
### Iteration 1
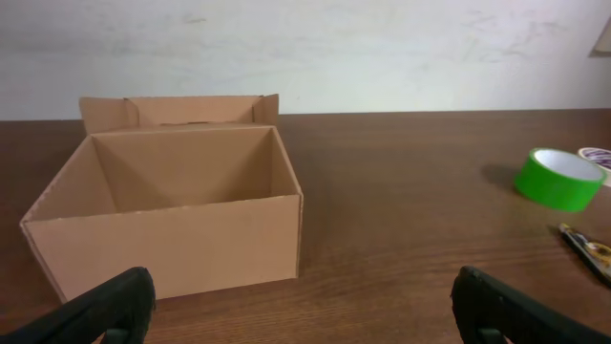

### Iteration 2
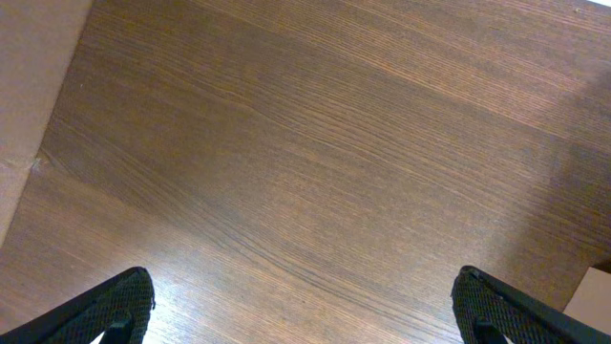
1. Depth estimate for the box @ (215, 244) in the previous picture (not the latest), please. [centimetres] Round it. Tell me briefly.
Looks like 25 cm.
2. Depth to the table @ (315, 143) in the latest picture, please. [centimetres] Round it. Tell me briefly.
That's 38 cm.
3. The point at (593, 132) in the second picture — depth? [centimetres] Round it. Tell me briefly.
Around 34 cm.
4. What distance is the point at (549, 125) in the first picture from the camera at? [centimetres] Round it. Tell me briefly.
The point at (549, 125) in the first picture sits about 68 cm away.
